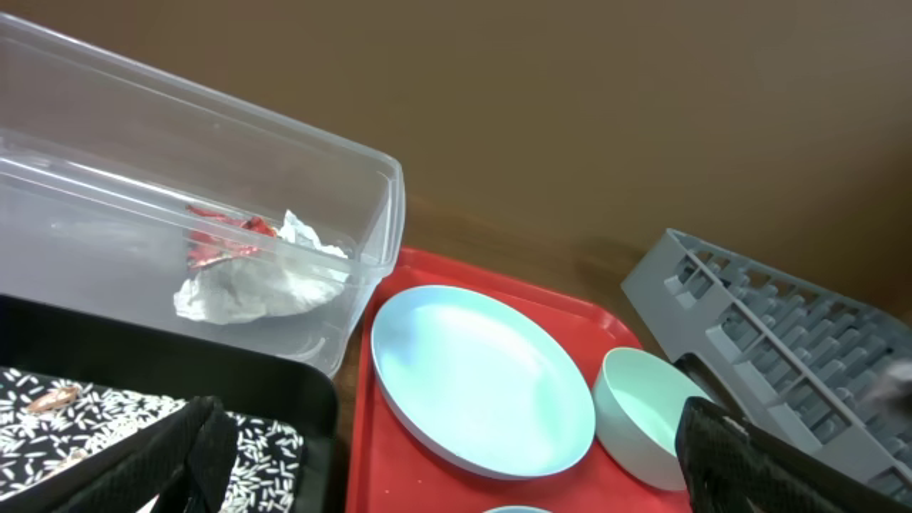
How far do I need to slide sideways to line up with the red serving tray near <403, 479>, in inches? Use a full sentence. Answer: Measured left/right from the fingertips, the red serving tray near <403, 479> sits 1.2 inches left.
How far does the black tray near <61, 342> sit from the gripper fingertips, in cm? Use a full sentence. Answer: The Euclidean distance from the gripper fingertips to the black tray near <61, 342> is 24.4 centimeters.
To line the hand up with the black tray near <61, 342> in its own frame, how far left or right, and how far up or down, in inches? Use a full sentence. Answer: The in-plane displacement from the gripper axis to the black tray near <61, 342> amounts to 7.9 inches left and 2.7 inches down.
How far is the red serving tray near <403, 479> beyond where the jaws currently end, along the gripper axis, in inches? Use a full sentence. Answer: The forward offset of the red serving tray near <403, 479> from the gripper's fingertips along the tool axis is 4.5 inches.
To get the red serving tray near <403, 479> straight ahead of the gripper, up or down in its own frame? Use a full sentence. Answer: In the gripper's frame, the vertical direction toward the red serving tray near <403, 479> is down.
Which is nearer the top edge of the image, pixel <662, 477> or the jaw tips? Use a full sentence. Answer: The jaw tips are nearer the top of the image than pixel <662, 477>.
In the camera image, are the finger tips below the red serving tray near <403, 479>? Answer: No.
